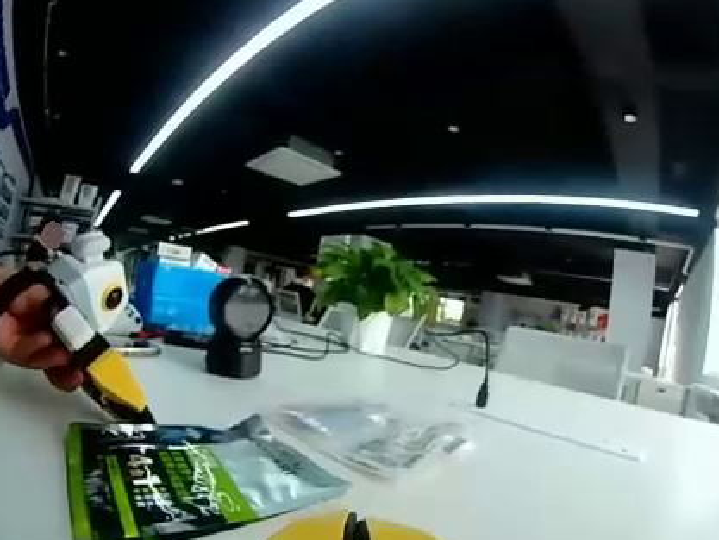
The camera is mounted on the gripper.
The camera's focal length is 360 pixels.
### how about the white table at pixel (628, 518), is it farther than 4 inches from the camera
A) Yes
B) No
A

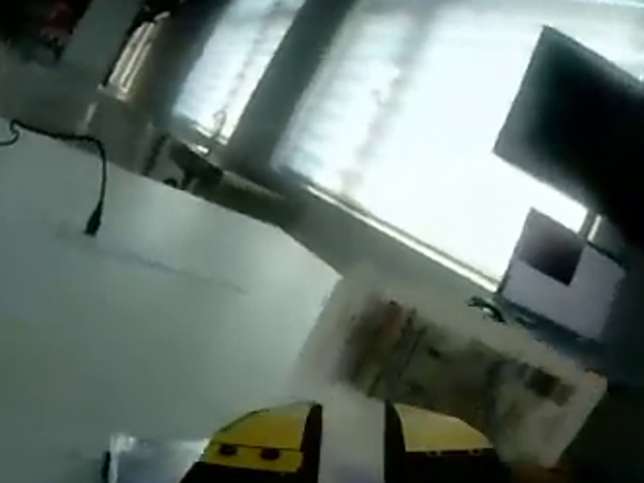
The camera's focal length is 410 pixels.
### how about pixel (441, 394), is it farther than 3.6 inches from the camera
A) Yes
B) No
A

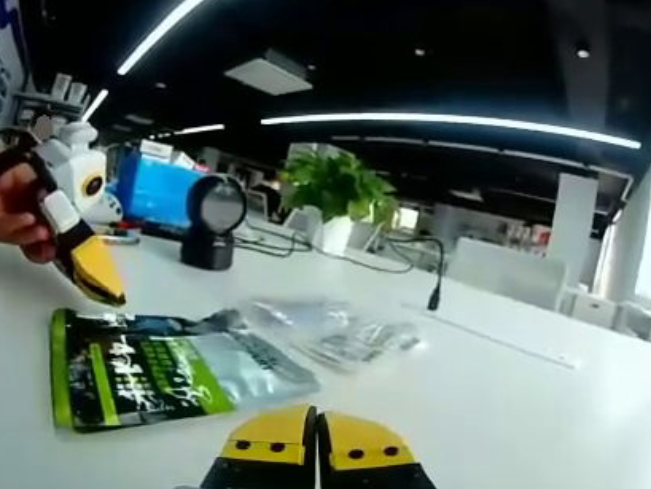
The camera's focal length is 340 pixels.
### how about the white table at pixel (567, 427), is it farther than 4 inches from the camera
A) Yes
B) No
A

